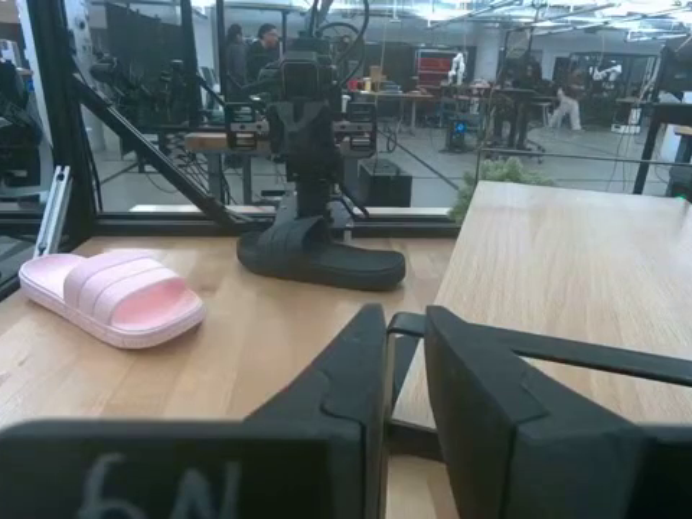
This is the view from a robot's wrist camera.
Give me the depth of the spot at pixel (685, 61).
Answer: Around 3.513 metres.
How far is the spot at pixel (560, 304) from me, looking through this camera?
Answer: Around 0.221 metres.
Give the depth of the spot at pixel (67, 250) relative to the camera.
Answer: Around 0.685 metres.
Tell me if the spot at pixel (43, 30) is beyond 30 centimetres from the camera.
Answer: Yes.
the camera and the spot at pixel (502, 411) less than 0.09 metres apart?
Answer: Yes.
